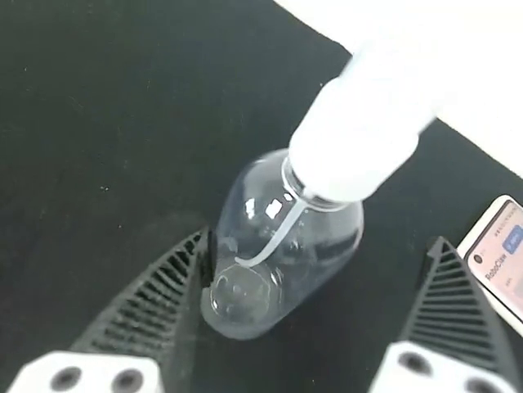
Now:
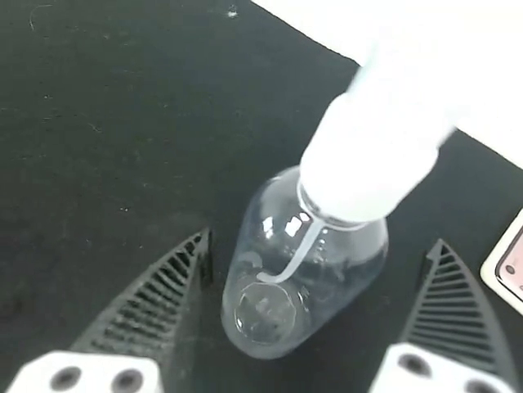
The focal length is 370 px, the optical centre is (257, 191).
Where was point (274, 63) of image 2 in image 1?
[263, 43]
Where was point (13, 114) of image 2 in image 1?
out of view
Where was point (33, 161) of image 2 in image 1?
[11, 135]
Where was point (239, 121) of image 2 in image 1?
[224, 102]
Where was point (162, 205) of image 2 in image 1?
[144, 185]
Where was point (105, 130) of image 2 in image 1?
[87, 105]
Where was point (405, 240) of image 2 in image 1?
[381, 228]
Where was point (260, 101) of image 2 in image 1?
[247, 83]
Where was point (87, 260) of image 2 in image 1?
[68, 239]
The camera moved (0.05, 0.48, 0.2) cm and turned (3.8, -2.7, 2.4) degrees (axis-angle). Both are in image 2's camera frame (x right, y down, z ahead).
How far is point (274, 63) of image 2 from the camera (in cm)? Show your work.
Same point in image 1: (263, 43)
Lens distortion: small
With the camera's turn undone = (263, 43) rotated by (-3.8, 2.7, -2.4) degrees = (275, 70)
Parallax in y = 70 − 63 = 7 px, too small to triangulate
Estimated depth ≈ 26.9 cm
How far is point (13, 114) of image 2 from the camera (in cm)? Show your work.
Same point in image 1: out of view, so can't triangulate
Estimated depth ≈ 20.4 cm
